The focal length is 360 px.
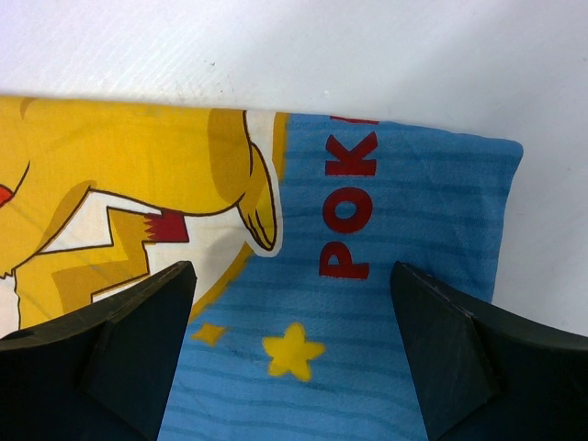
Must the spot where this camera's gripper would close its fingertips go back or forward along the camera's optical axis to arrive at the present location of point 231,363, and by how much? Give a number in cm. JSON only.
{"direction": "forward", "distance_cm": 1.9}

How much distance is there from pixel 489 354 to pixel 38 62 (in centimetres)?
21.0

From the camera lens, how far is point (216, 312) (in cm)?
16.4

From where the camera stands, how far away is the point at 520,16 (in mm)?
130

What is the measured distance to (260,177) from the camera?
6.00 inches

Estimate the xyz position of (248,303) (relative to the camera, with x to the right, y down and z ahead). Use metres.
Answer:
(-0.019, 0.037, 0.160)

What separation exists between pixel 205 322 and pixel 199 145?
0.262 feet

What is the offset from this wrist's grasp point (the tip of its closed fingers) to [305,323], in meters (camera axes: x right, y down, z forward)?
(0.006, 0.024, 0.007)

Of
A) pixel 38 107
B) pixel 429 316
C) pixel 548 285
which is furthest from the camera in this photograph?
pixel 38 107

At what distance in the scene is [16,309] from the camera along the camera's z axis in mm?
186

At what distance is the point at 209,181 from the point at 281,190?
0.032m

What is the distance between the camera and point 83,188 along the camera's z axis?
6.68 inches

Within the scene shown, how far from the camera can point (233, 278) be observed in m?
0.161

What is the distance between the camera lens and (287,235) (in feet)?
0.502

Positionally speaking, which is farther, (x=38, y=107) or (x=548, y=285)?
(x=38, y=107)

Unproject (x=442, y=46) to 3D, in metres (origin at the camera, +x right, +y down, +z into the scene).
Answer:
(0.058, -0.066, 0.136)

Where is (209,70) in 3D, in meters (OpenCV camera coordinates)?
(-0.034, -0.063, 0.153)

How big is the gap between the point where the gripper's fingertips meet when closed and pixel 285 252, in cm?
0.9

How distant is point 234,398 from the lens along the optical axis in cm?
17.0

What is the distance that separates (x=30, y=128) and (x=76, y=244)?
0.059m

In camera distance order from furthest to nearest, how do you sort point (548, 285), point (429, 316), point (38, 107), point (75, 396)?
point (38, 107)
point (548, 285)
point (429, 316)
point (75, 396)

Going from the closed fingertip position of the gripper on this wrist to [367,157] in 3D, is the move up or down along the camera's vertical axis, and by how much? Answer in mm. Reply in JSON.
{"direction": "up", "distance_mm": 45}

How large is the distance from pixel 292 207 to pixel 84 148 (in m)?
0.102

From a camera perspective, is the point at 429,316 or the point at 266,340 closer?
the point at 429,316

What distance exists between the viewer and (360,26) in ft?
0.460

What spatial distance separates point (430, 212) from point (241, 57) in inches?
3.91
